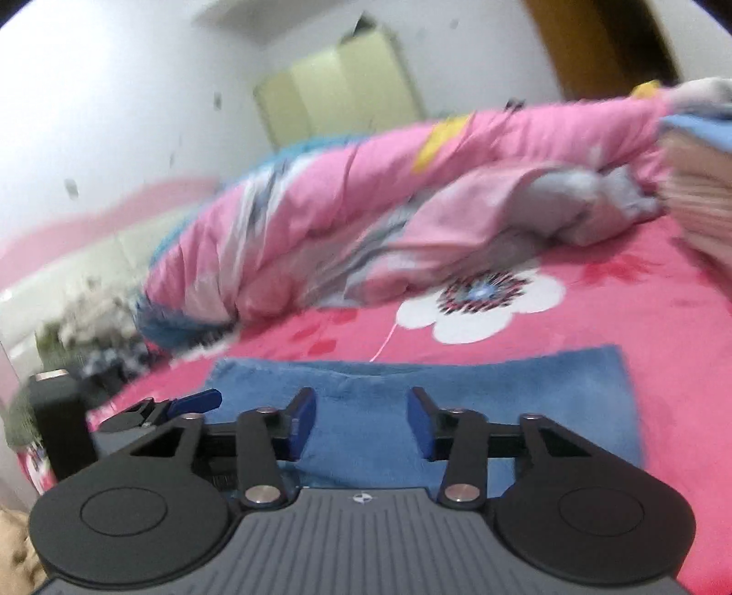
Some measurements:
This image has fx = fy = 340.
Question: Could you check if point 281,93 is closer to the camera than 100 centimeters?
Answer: No

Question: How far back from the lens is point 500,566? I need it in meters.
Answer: 0.035 meters

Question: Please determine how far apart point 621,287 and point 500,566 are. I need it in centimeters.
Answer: 43.1 centimeters

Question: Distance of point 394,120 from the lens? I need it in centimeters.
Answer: 199.5 centimeters

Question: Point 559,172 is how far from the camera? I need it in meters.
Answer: 0.390 meters

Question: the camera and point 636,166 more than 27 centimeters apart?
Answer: Yes

